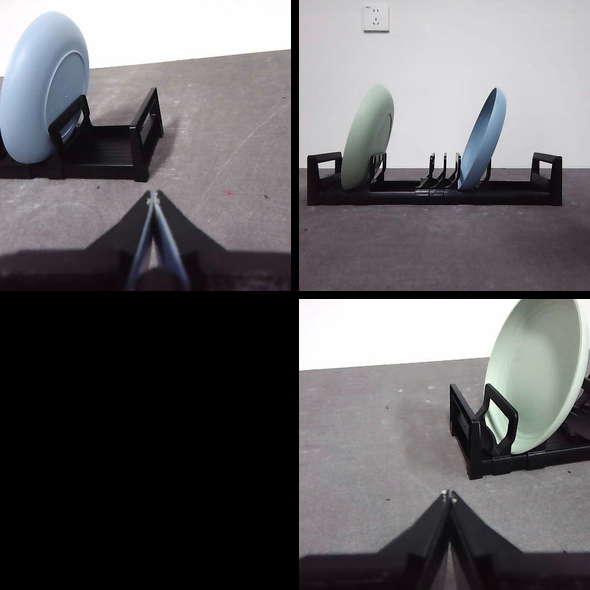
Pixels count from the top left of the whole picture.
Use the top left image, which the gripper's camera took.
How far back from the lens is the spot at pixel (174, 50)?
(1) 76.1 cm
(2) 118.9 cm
1
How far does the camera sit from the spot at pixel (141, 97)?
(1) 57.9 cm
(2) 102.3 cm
1
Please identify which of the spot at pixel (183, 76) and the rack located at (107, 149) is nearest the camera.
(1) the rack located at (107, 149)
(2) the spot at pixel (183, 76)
1
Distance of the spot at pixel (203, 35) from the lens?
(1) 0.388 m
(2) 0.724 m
2
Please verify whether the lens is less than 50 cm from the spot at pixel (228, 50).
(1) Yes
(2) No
2
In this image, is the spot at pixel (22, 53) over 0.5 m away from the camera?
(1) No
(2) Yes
1
